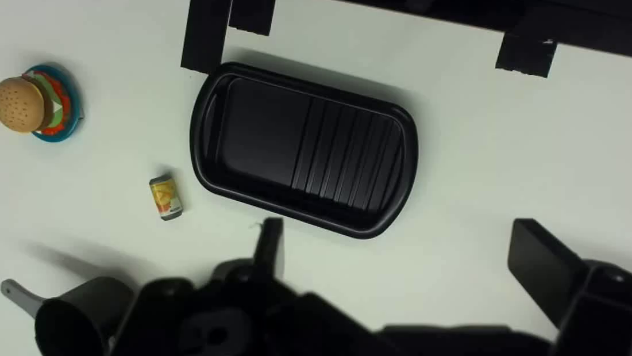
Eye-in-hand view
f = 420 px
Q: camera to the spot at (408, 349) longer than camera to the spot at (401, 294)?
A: no
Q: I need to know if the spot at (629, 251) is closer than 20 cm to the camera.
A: no
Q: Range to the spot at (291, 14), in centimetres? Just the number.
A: 45.1
